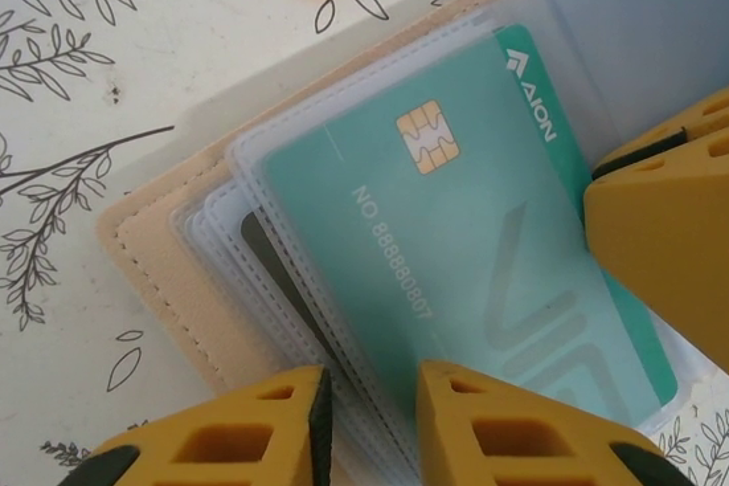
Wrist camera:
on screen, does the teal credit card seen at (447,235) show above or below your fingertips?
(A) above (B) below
(A) above
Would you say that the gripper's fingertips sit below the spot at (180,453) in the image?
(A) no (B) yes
(A) no
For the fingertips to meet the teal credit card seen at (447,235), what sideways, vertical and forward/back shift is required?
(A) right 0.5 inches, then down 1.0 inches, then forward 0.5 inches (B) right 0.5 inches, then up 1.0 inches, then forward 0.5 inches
(B) right 0.5 inches, then up 1.0 inches, then forward 0.5 inches
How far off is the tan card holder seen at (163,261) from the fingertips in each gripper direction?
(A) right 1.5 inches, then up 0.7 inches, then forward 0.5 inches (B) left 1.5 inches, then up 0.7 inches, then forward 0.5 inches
(B) left 1.5 inches, then up 0.7 inches, then forward 0.5 inches
